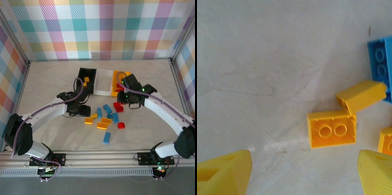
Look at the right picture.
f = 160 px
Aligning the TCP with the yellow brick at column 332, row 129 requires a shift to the right.
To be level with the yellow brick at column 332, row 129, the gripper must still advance 64mm.
